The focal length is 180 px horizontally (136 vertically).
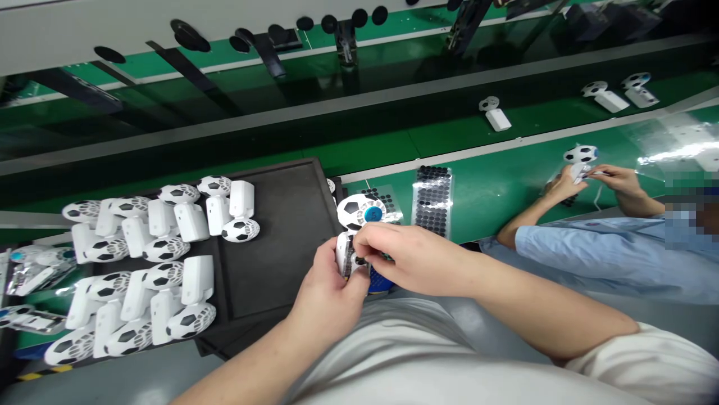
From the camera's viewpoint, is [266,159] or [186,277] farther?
[266,159]

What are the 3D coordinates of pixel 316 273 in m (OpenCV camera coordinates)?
(-0.053, 0.108, 0.192)

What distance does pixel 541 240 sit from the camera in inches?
16.67

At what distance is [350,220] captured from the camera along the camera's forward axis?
0.208m

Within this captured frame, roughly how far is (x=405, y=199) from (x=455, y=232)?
0.204 m

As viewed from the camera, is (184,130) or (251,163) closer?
(251,163)

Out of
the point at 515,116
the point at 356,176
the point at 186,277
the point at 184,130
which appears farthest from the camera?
the point at 184,130

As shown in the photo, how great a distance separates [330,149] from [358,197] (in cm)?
48.7

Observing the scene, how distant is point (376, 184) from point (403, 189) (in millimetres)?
96

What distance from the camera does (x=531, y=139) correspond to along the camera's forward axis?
2.149ft

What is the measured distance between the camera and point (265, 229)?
401 millimetres

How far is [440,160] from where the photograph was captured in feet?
2.050

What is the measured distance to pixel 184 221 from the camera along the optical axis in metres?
0.369

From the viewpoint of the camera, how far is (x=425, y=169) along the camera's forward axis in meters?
0.611

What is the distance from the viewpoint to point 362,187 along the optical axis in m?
0.594

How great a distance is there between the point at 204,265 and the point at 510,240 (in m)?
0.763

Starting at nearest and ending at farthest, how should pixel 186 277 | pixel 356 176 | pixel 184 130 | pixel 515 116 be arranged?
pixel 186 277, pixel 356 176, pixel 515 116, pixel 184 130

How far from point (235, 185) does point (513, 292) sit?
1.648ft

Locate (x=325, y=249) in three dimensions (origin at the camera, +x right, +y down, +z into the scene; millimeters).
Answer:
(-49, 82, 217)

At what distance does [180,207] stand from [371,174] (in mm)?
499

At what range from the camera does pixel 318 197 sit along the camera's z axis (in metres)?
0.416

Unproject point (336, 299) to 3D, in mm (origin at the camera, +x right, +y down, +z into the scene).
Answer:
(-29, 130, 173)
